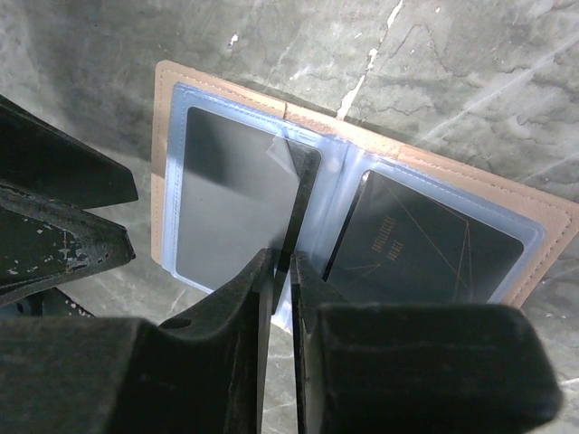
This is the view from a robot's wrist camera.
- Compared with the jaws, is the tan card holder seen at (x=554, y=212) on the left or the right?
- Right, that's it.
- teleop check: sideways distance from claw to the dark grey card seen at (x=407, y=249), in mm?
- From here, 41 millimetres to the right.
